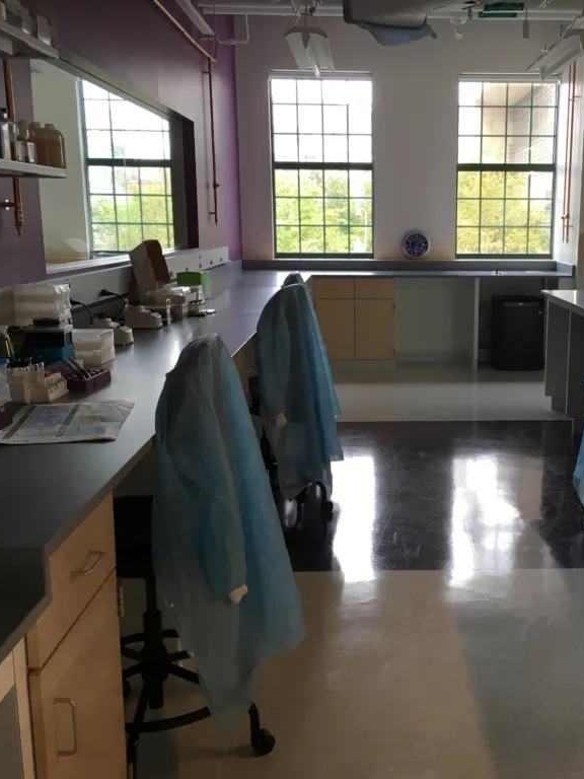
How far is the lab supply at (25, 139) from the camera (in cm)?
255.8
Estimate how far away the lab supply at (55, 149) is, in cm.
296.4
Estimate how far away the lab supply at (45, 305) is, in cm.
323.1
